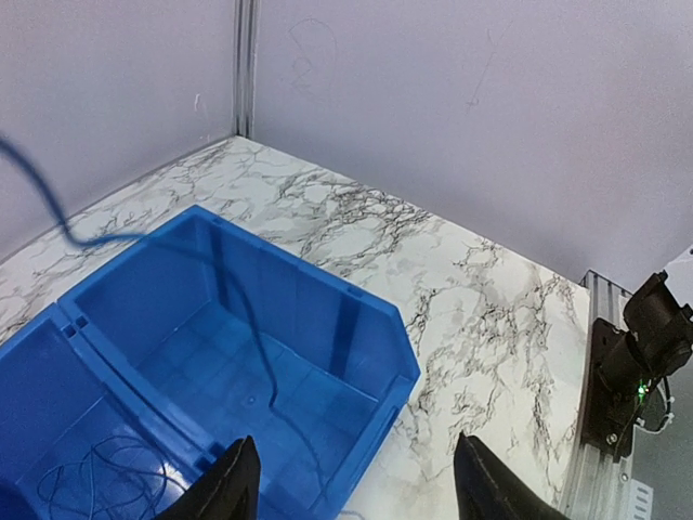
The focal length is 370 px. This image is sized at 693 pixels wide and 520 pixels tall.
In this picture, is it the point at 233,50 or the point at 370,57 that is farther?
the point at 233,50

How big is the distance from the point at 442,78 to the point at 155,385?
1.758 feet

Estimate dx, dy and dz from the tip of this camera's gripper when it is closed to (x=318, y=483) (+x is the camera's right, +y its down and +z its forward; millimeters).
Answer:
(-28, 114, 156)

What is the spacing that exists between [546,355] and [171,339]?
405 millimetres

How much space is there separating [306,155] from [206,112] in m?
0.220

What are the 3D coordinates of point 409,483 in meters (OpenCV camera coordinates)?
(0.046, 0.175, 0.260)

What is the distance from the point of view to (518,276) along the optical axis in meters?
0.471

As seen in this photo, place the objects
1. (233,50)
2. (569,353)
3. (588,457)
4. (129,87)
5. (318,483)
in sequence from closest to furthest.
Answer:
(318,483)
(588,457)
(569,353)
(129,87)
(233,50)

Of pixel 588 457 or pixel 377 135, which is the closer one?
pixel 588 457

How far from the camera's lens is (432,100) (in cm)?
51.5

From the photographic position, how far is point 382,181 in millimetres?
643

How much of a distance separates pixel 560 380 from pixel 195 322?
1.300 feet

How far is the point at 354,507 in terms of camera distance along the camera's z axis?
24.1cm

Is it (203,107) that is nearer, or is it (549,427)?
(549,427)

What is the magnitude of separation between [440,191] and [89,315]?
20.95 inches

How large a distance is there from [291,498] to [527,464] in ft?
0.691

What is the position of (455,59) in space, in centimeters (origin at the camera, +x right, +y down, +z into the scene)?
(14.9, -30.3, 46.0)

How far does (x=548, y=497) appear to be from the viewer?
0.252m

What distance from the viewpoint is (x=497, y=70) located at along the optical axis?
438mm

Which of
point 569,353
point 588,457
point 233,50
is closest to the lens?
point 588,457

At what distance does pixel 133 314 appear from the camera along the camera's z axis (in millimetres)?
273

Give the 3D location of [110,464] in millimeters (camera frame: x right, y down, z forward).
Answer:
(-198, 160, 224)

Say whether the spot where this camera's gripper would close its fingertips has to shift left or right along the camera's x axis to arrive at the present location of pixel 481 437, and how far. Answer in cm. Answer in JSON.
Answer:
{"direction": "right", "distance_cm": 11.6}

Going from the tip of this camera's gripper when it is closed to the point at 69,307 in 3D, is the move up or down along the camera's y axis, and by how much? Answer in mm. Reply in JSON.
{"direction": "up", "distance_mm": 25}

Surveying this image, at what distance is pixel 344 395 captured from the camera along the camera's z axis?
312mm

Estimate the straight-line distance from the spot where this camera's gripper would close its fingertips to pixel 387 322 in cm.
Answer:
16.1

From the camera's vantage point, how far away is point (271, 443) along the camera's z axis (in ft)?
0.880
